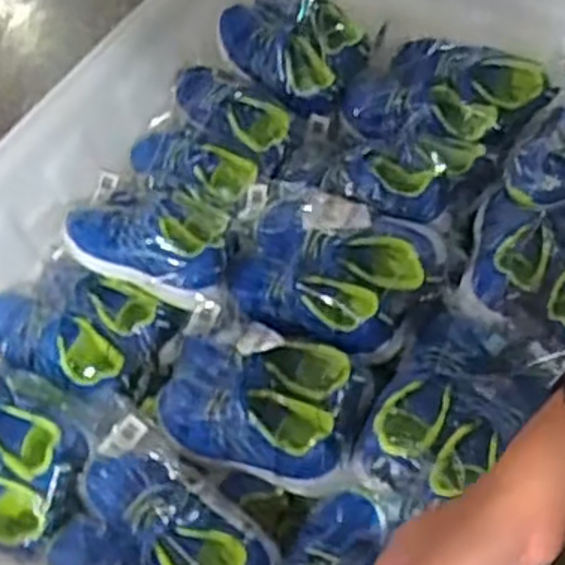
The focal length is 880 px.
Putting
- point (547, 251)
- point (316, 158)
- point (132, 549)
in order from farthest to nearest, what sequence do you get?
point (316, 158)
point (547, 251)
point (132, 549)

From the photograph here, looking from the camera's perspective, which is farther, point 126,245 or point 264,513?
point 126,245

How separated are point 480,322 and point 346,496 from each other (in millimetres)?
245

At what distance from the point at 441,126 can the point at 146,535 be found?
1.999 feet

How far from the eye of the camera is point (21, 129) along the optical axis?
1.064 meters

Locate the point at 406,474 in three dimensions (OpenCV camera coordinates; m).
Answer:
(0.119, 0.182, 0.831)

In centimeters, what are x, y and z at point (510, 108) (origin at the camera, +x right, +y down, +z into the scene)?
(29.5, -22.5, 111.6)

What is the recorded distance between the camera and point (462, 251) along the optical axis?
103.2 cm

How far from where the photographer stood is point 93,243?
3.467 feet

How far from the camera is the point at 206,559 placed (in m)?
0.873

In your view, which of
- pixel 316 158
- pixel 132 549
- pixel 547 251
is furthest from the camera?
pixel 316 158

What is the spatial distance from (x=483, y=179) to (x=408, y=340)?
0.748ft

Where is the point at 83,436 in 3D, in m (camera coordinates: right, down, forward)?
(-0.211, 0.164, 0.954)

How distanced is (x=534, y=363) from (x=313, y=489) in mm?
270

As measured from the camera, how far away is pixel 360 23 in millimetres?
1179

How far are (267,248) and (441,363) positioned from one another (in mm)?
240

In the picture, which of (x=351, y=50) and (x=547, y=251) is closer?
(x=547, y=251)

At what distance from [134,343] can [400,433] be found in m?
0.338

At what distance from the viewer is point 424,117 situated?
1109mm

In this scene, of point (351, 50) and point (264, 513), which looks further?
point (351, 50)

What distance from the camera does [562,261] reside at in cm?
95.8

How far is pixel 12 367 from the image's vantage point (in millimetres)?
1031

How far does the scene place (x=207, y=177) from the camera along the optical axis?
1111mm
